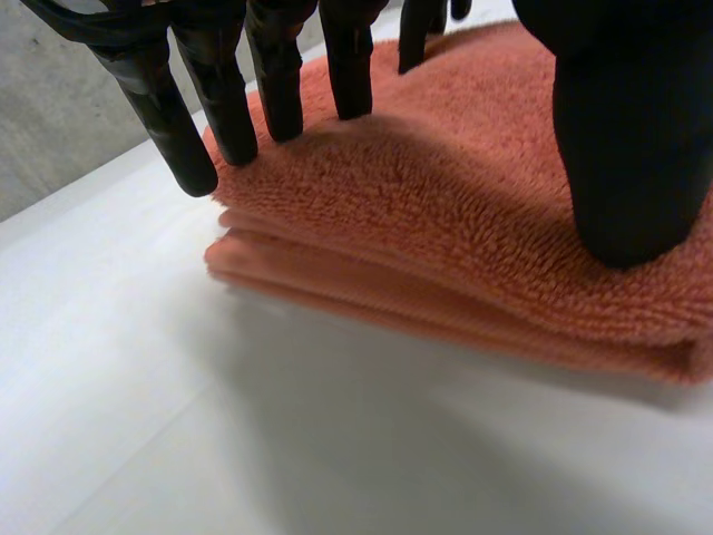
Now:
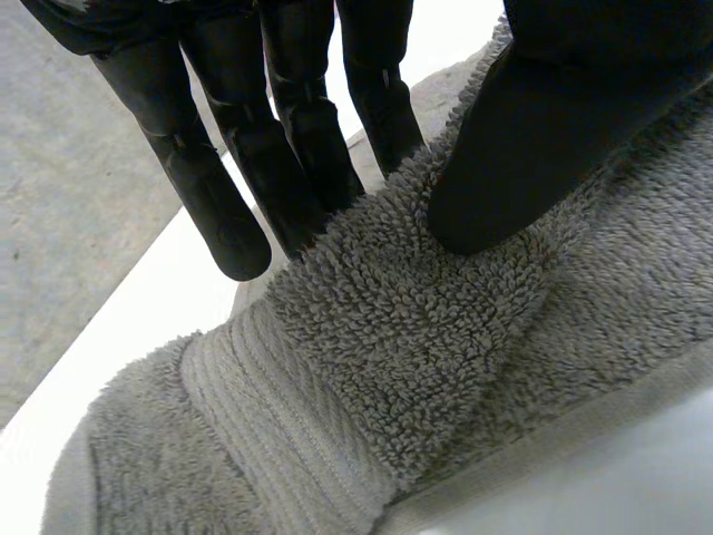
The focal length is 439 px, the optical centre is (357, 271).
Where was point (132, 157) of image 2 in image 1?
out of view
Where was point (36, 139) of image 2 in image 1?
out of view
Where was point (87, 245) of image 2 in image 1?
out of view
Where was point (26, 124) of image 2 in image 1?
out of view
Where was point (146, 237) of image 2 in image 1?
out of view
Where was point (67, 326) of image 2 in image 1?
out of view
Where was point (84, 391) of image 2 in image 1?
out of view
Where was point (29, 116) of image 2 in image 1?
out of view
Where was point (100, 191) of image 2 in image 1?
out of view
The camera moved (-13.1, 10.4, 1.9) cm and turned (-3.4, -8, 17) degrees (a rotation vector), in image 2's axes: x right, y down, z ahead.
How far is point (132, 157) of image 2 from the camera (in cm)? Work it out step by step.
Same point in image 1: out of view, so can't triangulate
Estimated depth ≈ 52.7 cm
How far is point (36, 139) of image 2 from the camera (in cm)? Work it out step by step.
Same point in image 1: out of view, so can't triangulate
Estimated depth ≈ 46.7 cm
